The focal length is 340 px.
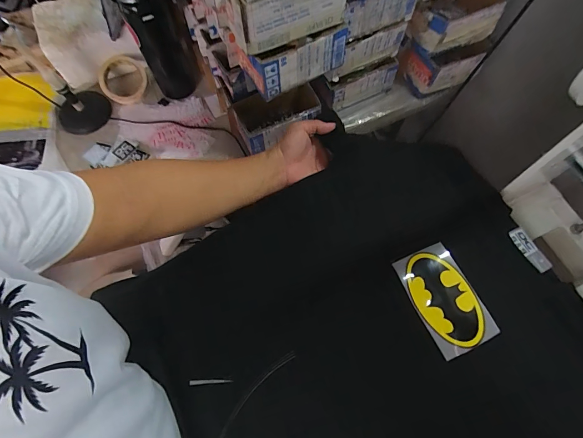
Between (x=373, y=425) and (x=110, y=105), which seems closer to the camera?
(x=373, y=425)

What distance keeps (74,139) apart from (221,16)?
486 millimetres

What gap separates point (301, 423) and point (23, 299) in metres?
0.341

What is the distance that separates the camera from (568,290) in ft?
1.508

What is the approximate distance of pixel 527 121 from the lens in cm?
67.1

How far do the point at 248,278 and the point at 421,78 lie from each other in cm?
56.0

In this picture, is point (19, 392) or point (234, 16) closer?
point (19, 392)

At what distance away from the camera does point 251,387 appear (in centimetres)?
41.9

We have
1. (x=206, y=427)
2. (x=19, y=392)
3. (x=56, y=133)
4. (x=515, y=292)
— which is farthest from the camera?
(x=56, y=133)

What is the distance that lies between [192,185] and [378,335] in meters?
0.307

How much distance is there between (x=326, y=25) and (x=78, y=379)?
0.503 m

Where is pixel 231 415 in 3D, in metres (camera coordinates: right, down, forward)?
(-0.074, 0.241, 0.413)

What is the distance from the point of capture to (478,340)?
42.5 centimetres

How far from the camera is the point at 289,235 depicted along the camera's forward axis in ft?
1.578

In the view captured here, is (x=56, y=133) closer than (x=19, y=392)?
No

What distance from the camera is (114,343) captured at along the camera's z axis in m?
0.329

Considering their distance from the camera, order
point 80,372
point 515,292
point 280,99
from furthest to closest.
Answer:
point 280,99
point 515,292
point 80,372

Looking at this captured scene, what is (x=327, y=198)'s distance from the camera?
0.491m

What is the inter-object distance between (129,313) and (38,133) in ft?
1.831

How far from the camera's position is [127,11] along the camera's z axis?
0.590 metres

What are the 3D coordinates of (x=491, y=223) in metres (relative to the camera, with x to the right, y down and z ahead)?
(0.292, 0.007, 0.489)

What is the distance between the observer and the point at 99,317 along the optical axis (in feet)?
1.067

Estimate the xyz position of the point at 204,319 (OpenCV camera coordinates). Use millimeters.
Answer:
(-114, 130, 436)
